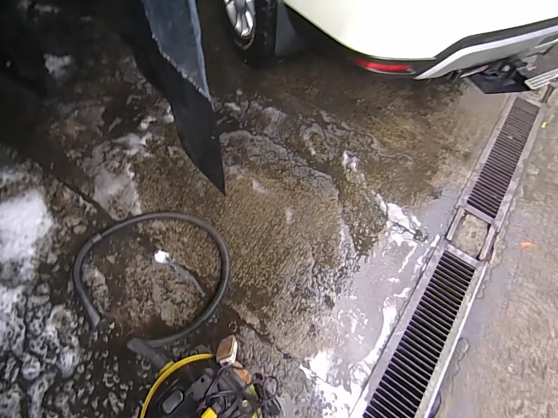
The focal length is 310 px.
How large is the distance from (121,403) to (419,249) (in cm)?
135.7

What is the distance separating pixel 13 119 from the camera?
156.4cm

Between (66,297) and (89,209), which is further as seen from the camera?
(89,209)

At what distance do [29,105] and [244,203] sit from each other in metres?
1.23

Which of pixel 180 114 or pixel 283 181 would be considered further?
pixel 283 181

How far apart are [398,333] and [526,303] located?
1.985 feet

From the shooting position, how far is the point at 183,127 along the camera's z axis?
1.27 metres

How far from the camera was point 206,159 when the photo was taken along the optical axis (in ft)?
4.14

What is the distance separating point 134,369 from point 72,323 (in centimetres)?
30.4

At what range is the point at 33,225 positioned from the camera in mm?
1333

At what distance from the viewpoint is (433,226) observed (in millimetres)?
1529

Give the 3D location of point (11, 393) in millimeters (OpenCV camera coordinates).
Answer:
(-926, 640, 1078)

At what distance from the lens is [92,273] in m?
1.27

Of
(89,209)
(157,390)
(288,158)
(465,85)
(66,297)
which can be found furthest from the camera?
(465,85)

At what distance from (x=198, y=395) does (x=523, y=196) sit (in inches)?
71.12

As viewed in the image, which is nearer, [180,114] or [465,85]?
[180,114]

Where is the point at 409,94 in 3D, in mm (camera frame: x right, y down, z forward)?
(797, -698, 1896)

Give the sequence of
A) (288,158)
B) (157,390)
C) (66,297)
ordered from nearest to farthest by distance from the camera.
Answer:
(157,390)
(66,297)
(288,158)

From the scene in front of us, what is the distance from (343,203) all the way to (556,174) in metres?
1.25

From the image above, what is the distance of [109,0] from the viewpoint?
1.77 meters

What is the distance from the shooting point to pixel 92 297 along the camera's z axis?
1236 mm

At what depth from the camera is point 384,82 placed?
6.300 ft

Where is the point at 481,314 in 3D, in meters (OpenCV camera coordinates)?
(0.866, 0.450, 1.329)
